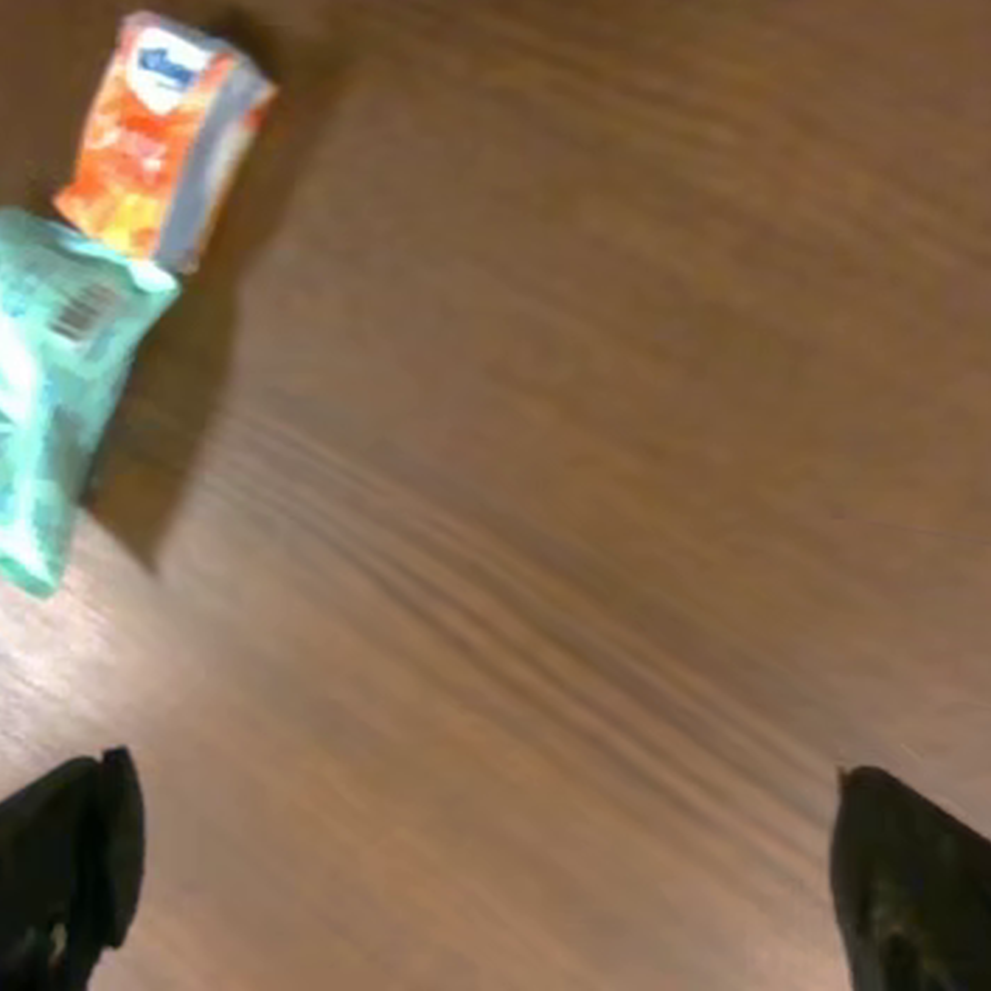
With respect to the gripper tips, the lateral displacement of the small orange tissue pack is 94 mm to the left.
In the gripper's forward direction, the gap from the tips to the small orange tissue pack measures 250 mm.
